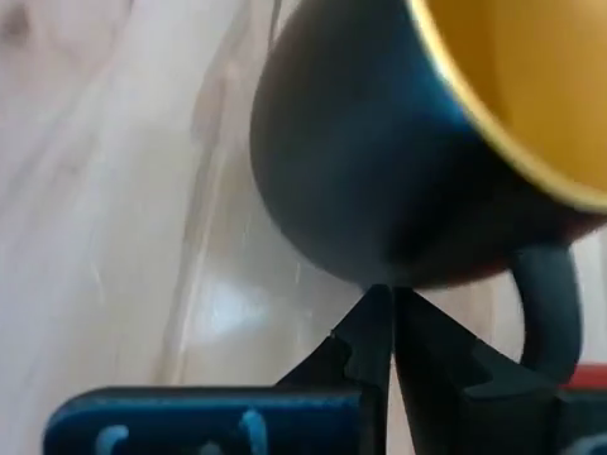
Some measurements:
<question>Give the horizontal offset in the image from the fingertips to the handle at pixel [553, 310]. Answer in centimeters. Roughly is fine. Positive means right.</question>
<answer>3</answer>
